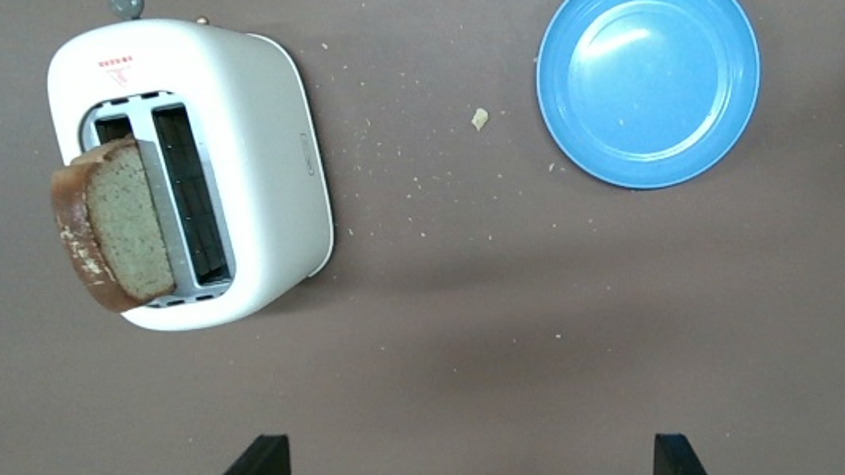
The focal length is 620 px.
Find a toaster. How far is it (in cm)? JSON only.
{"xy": [210, 97], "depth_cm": 42.1}
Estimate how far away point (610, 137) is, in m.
0.574
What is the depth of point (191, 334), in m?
0.623
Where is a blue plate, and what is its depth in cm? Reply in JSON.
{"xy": [647, 64], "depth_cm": 56.1}
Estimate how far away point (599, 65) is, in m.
0.561
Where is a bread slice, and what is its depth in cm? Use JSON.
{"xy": [104, 207], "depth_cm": 38.1}
